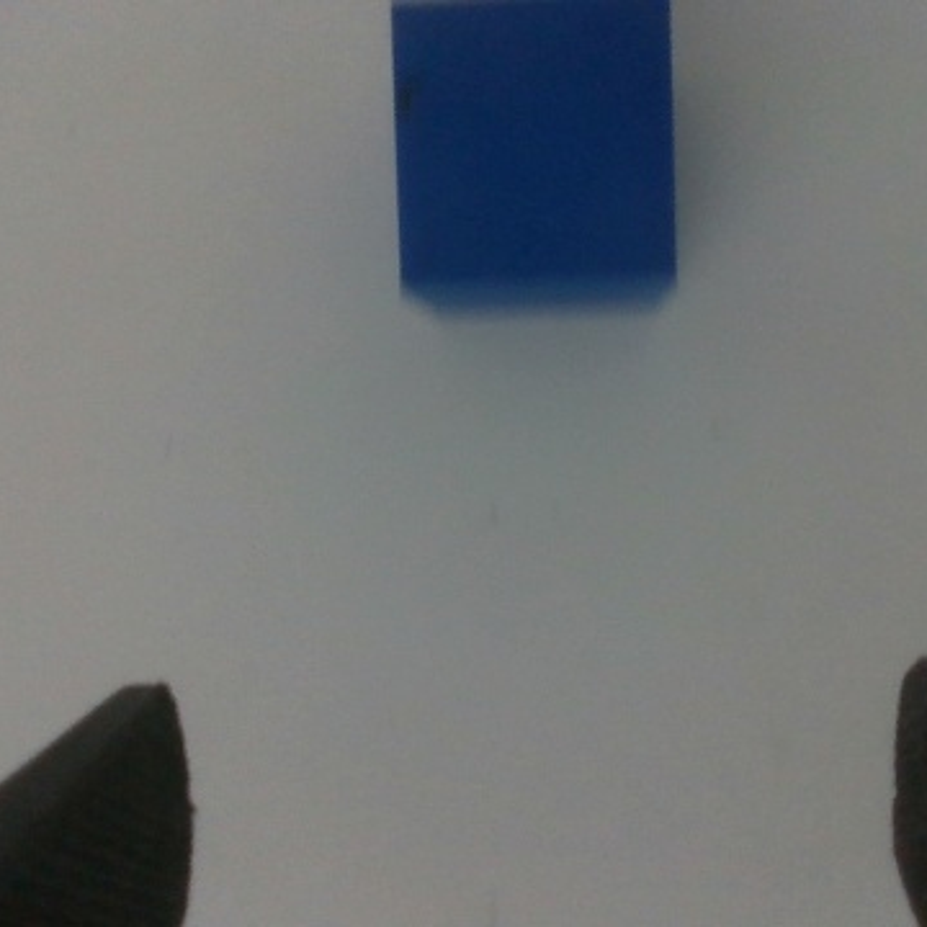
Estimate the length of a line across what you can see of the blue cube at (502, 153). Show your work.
True span ≈ 5.0 cm
Edges: (397, 156), (672, 150)
Apparent span = √((672 − 397)² + (156 − 150)²) = 275 px
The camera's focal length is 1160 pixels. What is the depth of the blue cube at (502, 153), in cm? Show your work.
Distance = focal length × true span / apparent span = 1160 × 5.0 / 275 = 21.1 cm
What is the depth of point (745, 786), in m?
0.26
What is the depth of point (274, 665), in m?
0.27
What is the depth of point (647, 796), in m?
0.26
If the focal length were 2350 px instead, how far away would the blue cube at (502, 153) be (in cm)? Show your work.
Distance = focal length × true span / apparent span = 2350 × 5.0 / 275 = 42.7 cm
